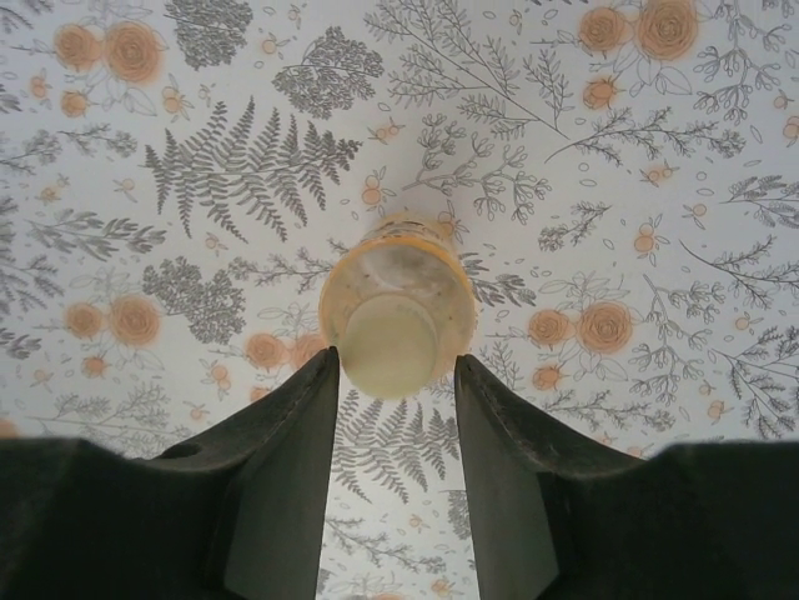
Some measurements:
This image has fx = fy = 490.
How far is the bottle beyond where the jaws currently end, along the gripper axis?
13 mm
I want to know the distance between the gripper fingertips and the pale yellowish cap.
7 mm
